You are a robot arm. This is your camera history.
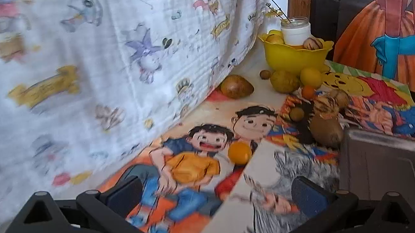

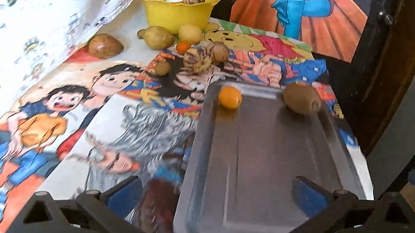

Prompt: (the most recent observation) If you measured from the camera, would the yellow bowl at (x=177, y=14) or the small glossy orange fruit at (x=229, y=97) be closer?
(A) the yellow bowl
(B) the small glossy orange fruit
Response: B

